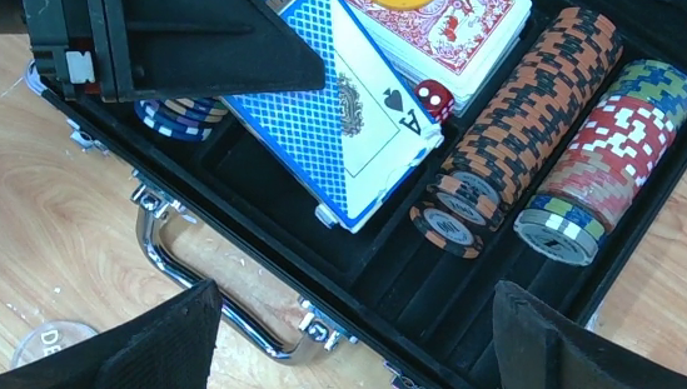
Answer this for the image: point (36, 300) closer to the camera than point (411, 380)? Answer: No.
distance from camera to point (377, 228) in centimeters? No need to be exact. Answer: I'd estimate 27 centimeters.
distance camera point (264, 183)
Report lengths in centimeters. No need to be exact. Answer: I'd estimate 29 centimeters.
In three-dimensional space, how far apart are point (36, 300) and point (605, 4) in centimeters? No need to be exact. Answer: My estimate is 33 centimeters.
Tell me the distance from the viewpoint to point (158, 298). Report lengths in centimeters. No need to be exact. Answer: It's roughly 29 centimeters from the lens.
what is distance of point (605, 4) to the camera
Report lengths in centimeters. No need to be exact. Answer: Approximately 27 centimeters.
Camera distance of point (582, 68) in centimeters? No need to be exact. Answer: Estimated at 25 centimeters.
